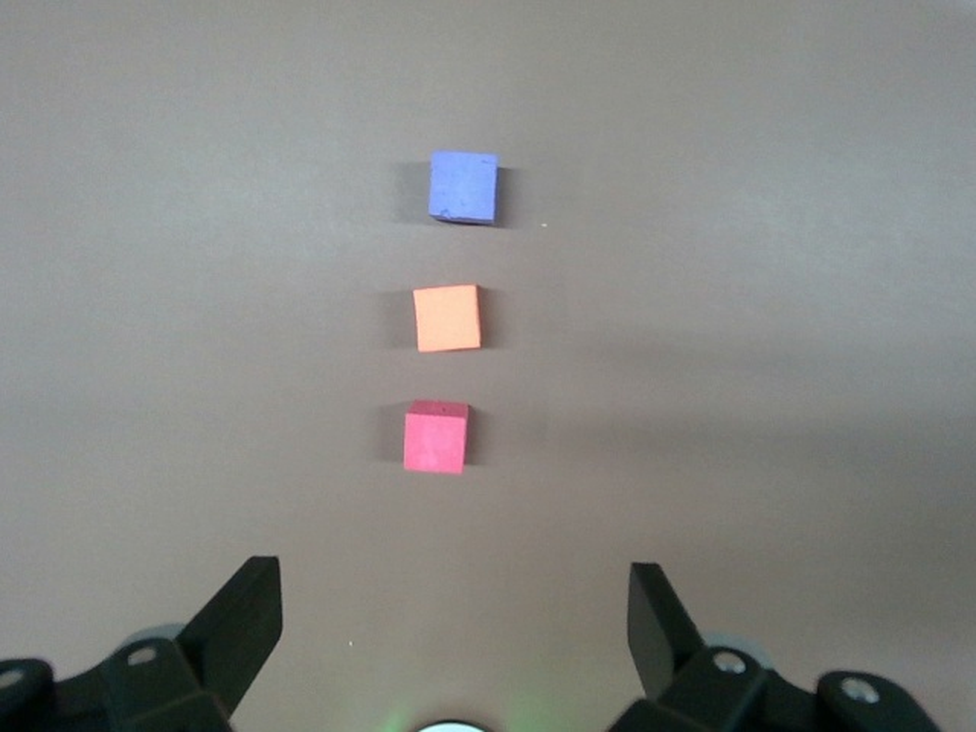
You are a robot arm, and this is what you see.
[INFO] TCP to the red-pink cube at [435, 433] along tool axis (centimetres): 43
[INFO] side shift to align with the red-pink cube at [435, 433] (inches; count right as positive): -2
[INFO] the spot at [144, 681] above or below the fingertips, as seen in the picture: below
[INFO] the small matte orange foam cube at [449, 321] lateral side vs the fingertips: left
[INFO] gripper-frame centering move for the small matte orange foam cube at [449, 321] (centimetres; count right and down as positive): -3, -8
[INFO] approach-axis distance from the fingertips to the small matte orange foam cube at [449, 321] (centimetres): 40
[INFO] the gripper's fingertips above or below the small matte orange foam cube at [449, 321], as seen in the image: below
